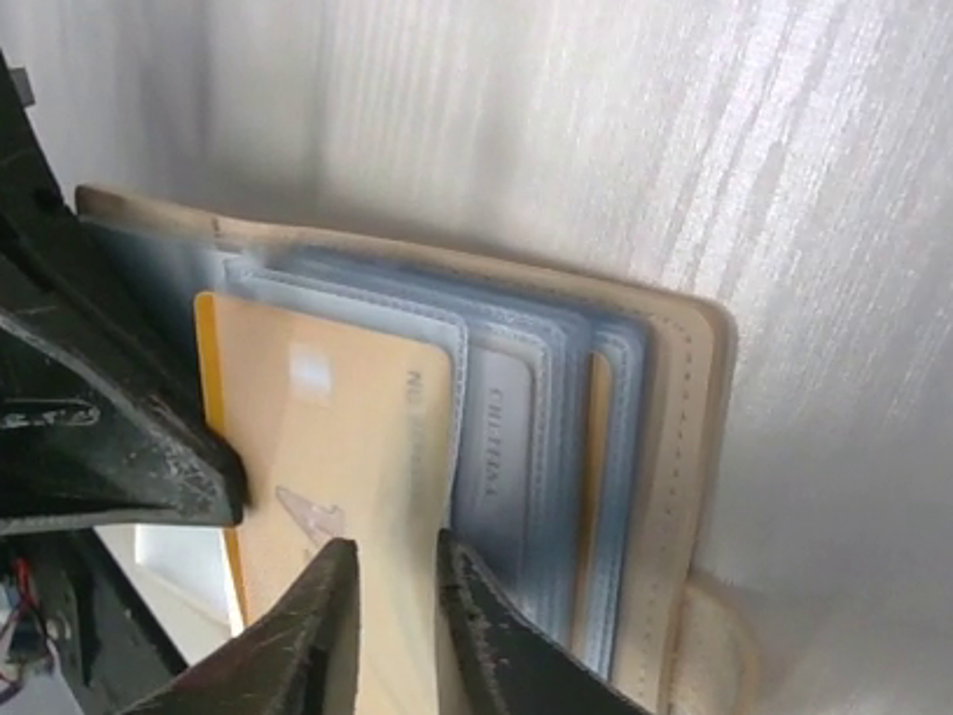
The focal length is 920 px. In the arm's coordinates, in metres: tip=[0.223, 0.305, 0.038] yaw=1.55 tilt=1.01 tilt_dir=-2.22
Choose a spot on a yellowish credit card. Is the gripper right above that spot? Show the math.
Yellowish credit card: pixel (316, 440)
Spot straight below the gripper: (417, 552)
Offset right in the picture ≈ -0.022 m
Offset up in the picture ≈ 0.015 m
Picture right, in the arm's axes = (cos(yaw), sin(yaw)) = (cos(1.55), sin(1.55)) = (0.021, 1.000)
Picture up, in the arm's axes = (-sin(yaw), cos(yaw)) = (-1.000, 0.021)
Move = offset right * picture right + offset up * picture up = -0.022 * (0.021, 1.000) + 0.015 * (-1.000, 0.021) = (-0.015, -0.022) m
Goal = tip + move = (0.223, 0.305) + (-0.015, -0.022) = (0.208, 0.283) m
Distance to move = sqrt((-0.015)^2 + (-0.022)^2) = 0.027 m
Lined up (within 0.02 m)? 0.027 >= 0.02, so no
